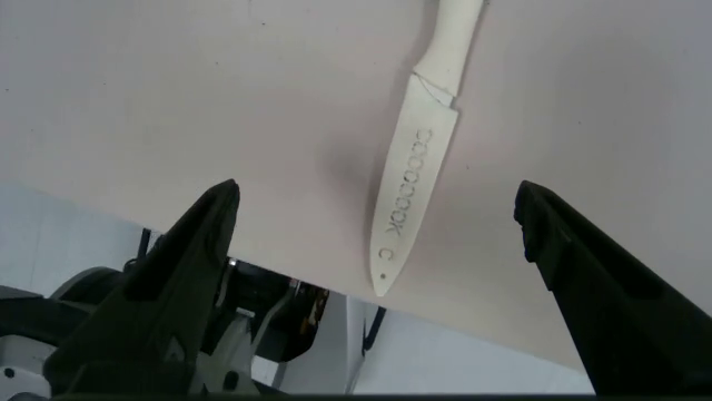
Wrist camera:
the surface at (x=573, y=119) distance from the surface at (x=589, y=155) (m)	0.020
the surface at (x=425, y=138) distance from the surface at (x=619, y=341) (m)	0.119
the surface at (x=605, y=213) distance from the surface at (x=418, y=168) (m)	0.098
the surface at (x=589, y=155) distance from viewpoint (m)	0.176
the surface at (x=605, y=213) depth (m)	0.182
